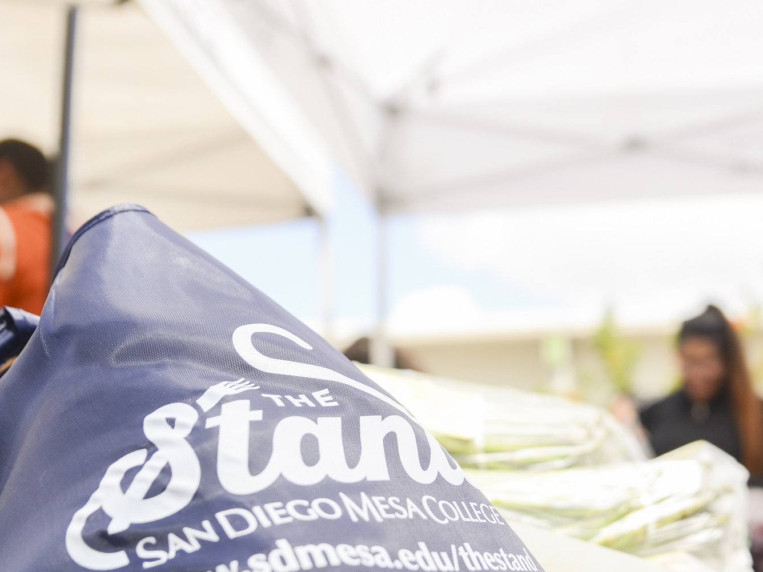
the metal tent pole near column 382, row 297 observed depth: 15.1 ft
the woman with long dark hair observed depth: 9.4 ft
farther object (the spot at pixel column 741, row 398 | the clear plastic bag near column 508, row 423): The spot at pixel column 741, row 398
